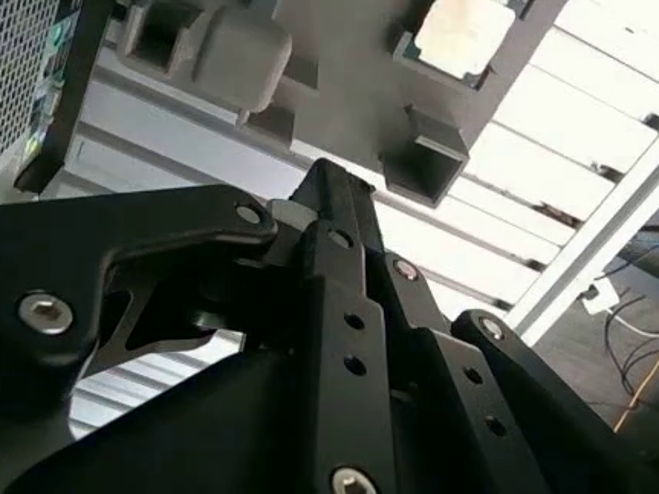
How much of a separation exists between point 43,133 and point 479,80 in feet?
0.838

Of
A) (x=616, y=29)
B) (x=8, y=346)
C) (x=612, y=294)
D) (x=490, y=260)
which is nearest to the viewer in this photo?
(x=8, y=346)

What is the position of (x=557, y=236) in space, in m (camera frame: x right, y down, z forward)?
(0.156, -0.008, 0.423)

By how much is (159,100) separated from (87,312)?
317 millimetres

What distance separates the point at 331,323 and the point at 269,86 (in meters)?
0.143

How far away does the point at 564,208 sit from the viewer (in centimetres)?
41.1

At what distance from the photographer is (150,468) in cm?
6.3

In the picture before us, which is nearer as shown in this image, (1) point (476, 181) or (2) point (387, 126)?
(2) point (387, 126)

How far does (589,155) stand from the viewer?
0.390 metres

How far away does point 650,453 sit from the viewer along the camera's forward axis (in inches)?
73.76

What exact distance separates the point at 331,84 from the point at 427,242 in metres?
0.134

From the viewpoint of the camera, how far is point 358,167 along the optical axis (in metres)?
0.388

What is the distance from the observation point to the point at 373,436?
73 mm

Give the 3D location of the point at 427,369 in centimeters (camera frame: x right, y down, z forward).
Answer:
(1.5, 1.9, 9.7)

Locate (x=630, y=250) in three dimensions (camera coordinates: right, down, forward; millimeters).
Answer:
(665, 6, 1373)

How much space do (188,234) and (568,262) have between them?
387 mm

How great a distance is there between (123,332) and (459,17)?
0.279 metres

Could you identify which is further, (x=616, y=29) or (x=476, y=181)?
(x=476, y=181)

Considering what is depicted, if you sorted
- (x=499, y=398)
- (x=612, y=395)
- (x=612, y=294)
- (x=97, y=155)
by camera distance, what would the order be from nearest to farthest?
(x=499, y=398)
(x=97, y=155)
(x=612, y=294)
(x=612, y=395)

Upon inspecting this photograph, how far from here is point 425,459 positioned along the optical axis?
0.084 m

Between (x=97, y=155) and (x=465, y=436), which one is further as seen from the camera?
(x=97, y=155)

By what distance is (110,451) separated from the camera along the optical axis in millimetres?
62

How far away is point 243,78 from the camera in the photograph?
8.26 inches
